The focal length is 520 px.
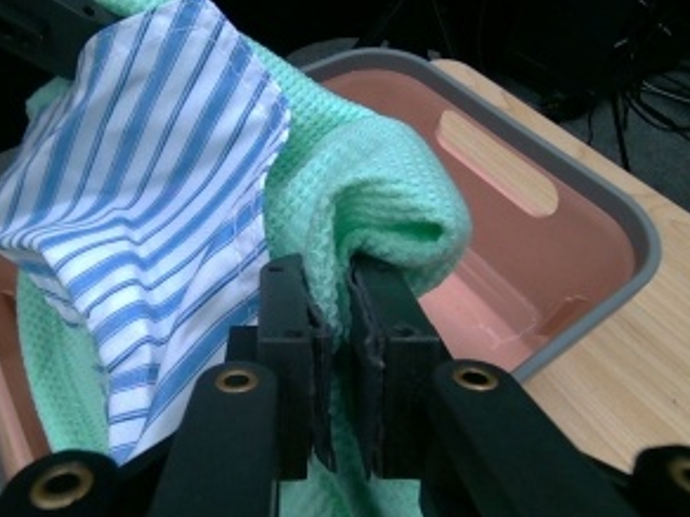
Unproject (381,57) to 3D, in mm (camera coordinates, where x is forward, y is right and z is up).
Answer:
(302, 20, 116)

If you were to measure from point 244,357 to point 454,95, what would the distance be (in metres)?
0.247

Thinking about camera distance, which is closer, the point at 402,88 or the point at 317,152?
the point at 317,152

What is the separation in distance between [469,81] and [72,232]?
1.315 feet

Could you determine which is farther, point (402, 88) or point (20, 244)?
point (402, 88)

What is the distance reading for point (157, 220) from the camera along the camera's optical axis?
12.0cm

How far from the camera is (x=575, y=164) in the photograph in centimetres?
25.4

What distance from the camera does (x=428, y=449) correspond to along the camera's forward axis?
0.076 meters

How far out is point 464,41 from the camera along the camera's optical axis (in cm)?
140.0

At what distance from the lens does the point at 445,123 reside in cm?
31.4

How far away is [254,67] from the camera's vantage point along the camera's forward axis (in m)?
0.116

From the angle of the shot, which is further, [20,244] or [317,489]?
[20,244]

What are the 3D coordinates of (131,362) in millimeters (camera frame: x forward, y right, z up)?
(96, -42, -20)

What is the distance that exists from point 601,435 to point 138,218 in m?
0.249

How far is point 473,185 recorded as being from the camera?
302mm

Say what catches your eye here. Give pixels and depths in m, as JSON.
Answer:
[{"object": "green waffle towel", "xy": [374, 201], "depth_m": 0.097}, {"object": "blue-striped cloth", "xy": [147, 192], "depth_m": 0.123}]

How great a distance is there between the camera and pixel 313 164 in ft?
0.345
